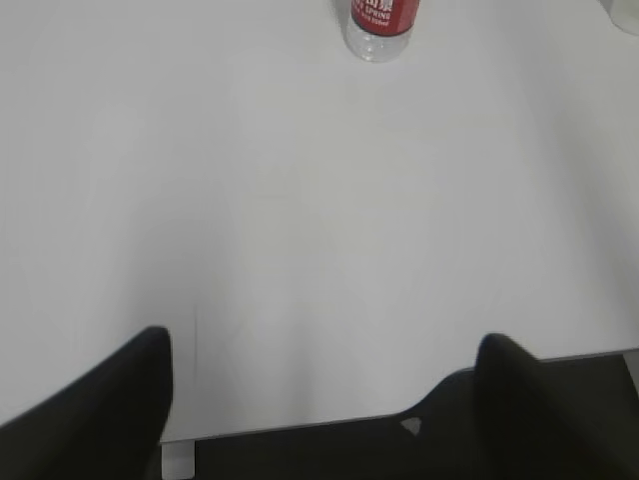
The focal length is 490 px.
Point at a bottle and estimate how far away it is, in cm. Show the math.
Location: (380, 24)
Edges: (346, 31), (410, 31)
Apparent size = 410 - 346 = 64 px
Physical size ≈ 6.2 cm
Depth = focal length × physical size / apparent size = 490 × 6.2 / 64 = 47.5 cm
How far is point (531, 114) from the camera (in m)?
0.454
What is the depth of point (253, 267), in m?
0.366
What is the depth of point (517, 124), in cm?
44.8
